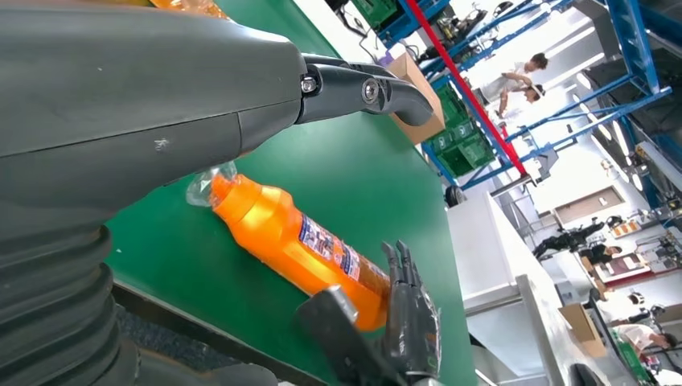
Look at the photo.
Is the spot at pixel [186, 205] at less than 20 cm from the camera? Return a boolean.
False
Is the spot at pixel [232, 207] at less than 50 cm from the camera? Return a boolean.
True
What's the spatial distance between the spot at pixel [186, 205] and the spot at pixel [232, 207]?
4.9 cm.
